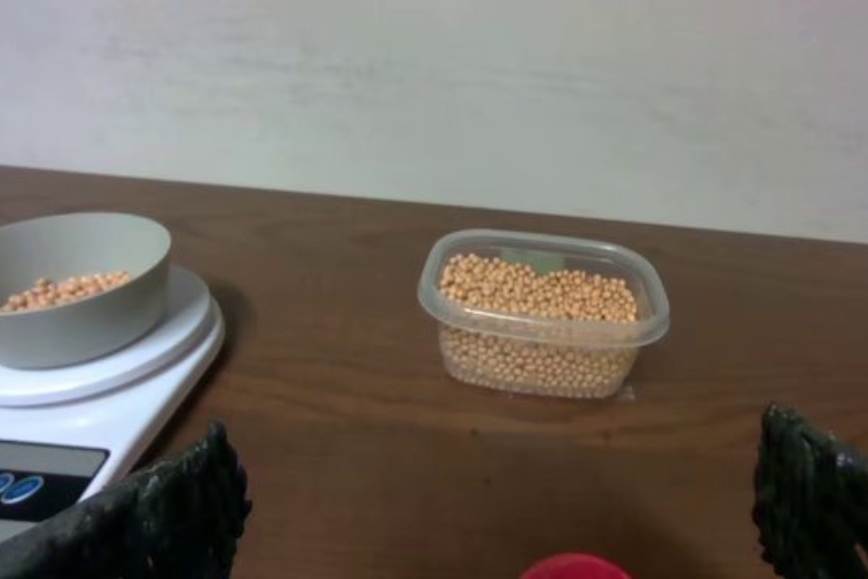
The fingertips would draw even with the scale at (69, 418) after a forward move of 14.7 centimeters.
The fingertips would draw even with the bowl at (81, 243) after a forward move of 24.8 centimeters.
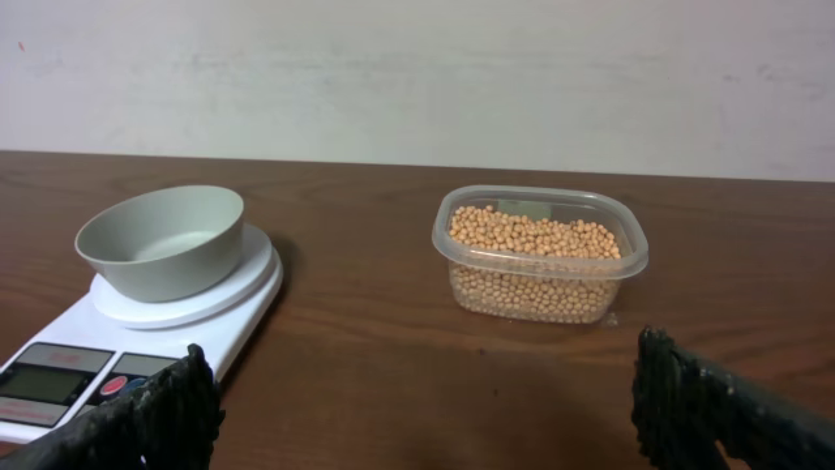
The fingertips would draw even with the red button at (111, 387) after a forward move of 13.6 centimeters.
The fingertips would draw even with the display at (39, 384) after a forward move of 13.8 centimeters.
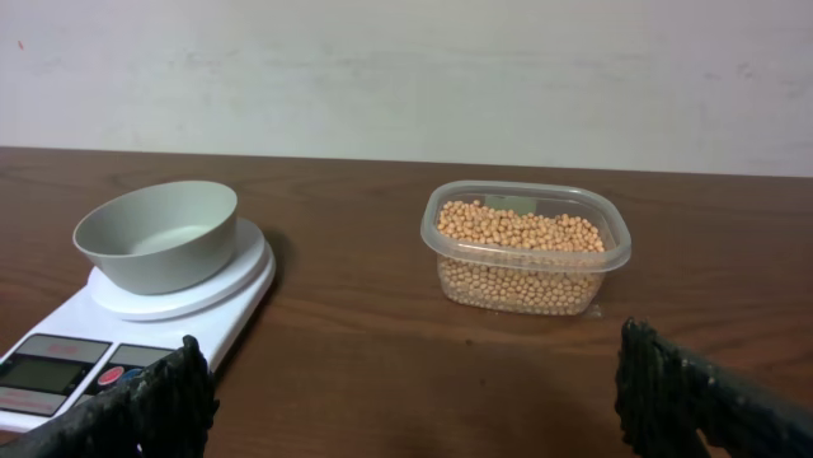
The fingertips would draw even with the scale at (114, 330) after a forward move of 17.3 centimeters.
